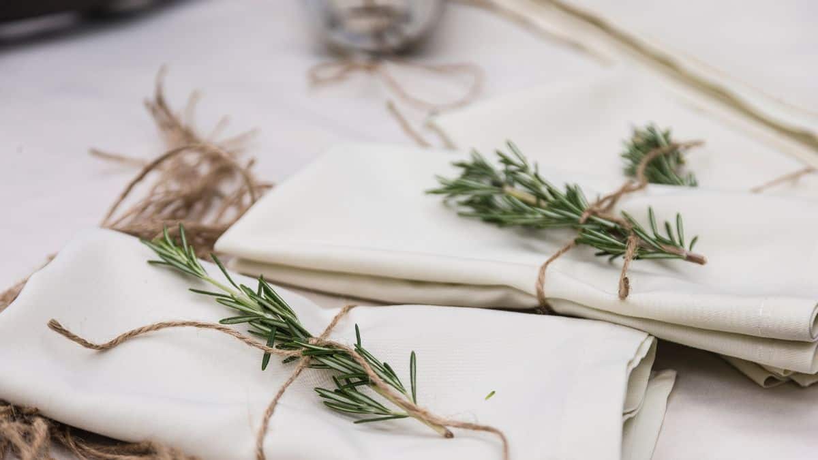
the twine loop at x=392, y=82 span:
10 centimetres
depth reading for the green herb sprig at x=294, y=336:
38 centimetres
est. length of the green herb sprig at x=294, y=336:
12 centimetres
